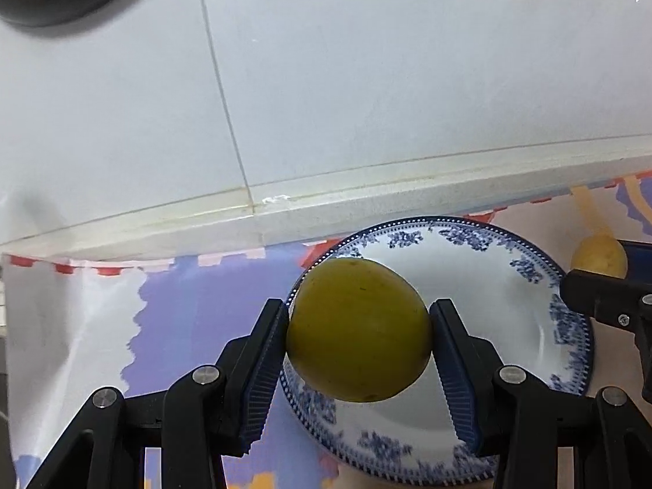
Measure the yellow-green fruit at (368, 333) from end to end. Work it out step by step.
Actual size ≈ 4.2 cm
Endpoints: (291, 314), (431, 349)
Size in pixels = sqrt((431 - 291)^2 + (349 - 314)^2) = 144 px
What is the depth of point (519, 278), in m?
0.255
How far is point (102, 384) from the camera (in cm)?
20.5
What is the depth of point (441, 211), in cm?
31.8
